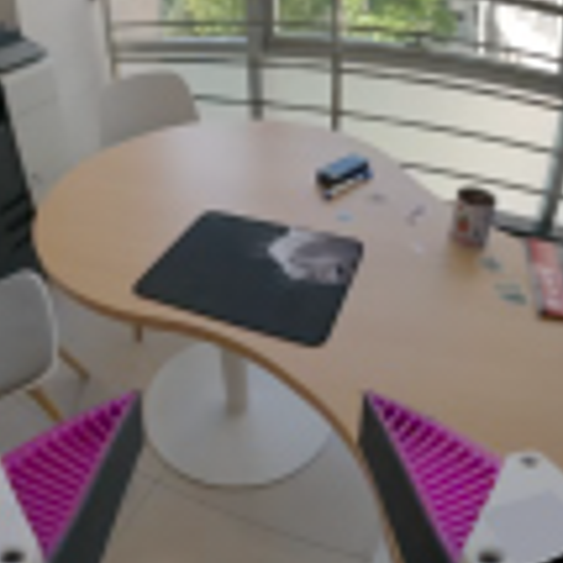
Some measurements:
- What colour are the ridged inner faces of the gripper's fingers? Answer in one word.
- Magenta
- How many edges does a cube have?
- 12 edges
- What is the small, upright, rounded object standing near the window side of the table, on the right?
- A mug or cup
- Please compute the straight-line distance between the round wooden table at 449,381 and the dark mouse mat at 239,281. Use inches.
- 13.1 in.
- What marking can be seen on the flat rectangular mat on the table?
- It has a pale greyish patch or picture near one corner on an otherwise plain dark surface.
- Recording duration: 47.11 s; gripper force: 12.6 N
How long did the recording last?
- 47.11 s
